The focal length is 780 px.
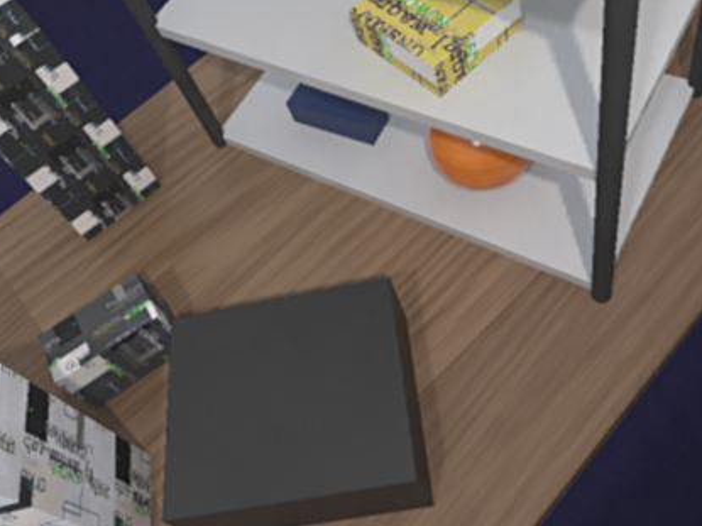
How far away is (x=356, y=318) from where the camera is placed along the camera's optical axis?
526mm

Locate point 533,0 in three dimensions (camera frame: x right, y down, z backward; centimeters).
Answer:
(12.3, -17.5, -50.7)

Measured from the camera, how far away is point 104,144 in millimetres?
636

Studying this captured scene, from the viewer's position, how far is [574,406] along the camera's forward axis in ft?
1.776

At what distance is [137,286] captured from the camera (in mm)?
589

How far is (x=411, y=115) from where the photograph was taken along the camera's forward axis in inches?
19.46

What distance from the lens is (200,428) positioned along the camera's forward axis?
1.693 ft

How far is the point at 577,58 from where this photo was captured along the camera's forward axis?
0.477 meters

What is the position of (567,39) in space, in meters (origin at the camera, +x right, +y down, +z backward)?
(0.138, -0.142, -0.486)

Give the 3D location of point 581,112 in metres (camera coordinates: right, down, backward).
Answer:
(0.137, -0.090, -0.458)

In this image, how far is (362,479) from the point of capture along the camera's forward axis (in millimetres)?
478

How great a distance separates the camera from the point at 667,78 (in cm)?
62.6
